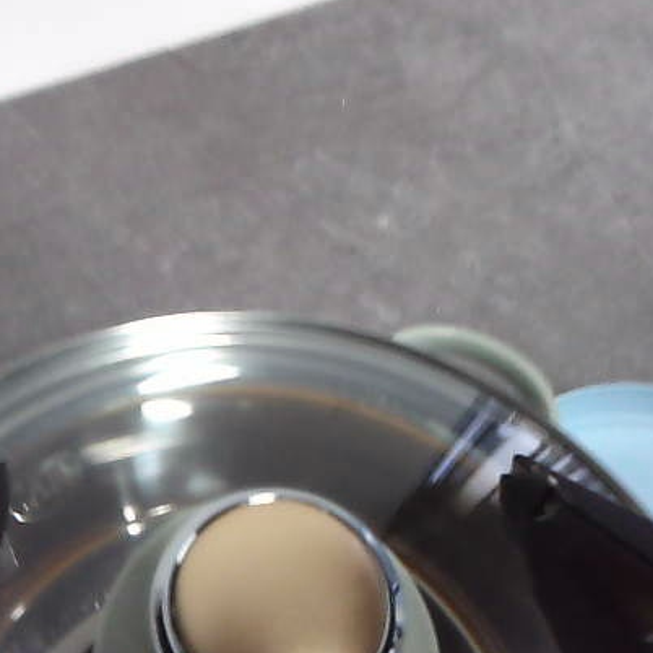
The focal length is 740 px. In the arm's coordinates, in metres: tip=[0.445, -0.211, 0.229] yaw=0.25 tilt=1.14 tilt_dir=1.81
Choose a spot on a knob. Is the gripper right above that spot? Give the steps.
Knob: pixel (280, 601)
Spot straight below the gripper: (255, 540)
Offset right in the image ≈ 0.005 m
Offset up in the image ≈ -0.013 m
Image right, in the arm's axes = (cos(yaw), sin(yaw)) = (cos(0.25), sin(0.25)) = (0.969, 0.247)
Image up, in the arm's axes = (-sin(yaw), cos(yaw)) = (-0.247, 0.969)
Move = offset right × image right + offset up × image up = 0.005 × (0.969, 0.247) + (-0.013) × (-0.247, 0.969) = (0.008, -0.011) m
New position = tip + move = (0.445, -0.211) + (0.008, -0.011) = (0.453, -0.222) m
Length of the move = √(0.008² + (-0.011)²) = 0.014 m
Lined up (within 0.02 m)? 0.014 < 0.02, so yes
